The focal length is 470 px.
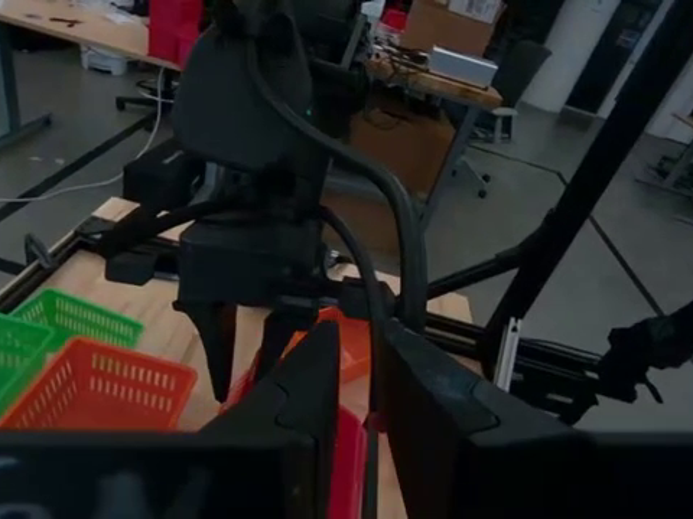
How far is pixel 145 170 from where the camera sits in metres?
2.366

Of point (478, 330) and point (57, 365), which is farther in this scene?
point (478, 330)

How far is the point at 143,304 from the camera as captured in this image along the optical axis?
2.319 ft

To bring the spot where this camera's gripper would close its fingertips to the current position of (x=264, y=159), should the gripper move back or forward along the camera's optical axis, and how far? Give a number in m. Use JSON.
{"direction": "forward", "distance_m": 0.099}

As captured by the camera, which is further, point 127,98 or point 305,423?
point 127,98

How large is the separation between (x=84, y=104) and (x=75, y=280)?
10.750 feet

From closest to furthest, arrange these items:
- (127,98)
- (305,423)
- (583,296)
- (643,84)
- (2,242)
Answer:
(305,423) < (643,84) < (2,242) < (583,296) < (127,98)

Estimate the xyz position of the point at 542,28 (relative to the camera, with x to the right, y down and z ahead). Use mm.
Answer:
(2178, -2589, 5330)

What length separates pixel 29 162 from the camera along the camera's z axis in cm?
253.6

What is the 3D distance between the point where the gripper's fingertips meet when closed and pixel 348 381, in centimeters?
61.1

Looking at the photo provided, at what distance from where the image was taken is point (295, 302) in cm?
26.0

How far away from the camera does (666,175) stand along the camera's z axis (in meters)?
5.441

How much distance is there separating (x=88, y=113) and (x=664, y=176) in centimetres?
588.4

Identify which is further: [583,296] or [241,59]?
[583,296]

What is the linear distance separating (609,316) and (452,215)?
1160mm

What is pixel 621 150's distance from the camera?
0.605 metres

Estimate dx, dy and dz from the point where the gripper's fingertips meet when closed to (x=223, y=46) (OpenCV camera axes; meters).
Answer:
(-0.059, -0.114, 0.094)

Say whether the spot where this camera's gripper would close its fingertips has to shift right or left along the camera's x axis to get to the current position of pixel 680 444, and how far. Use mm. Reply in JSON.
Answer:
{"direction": "right", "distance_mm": 21}

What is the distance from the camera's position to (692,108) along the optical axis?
5649mm

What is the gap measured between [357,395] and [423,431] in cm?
63.2

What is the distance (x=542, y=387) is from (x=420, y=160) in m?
1.851

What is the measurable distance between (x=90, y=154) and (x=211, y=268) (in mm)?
3019

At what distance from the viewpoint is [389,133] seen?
8.037ft

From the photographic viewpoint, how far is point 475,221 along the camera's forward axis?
3.356m

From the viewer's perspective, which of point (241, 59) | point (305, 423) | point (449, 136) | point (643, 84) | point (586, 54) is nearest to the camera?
point (305, 423)

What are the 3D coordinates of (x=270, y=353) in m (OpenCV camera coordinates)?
(-0.048, 0.060, 0.292)

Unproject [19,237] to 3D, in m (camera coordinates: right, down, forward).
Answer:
(-1.463, -0.100, 2.003)
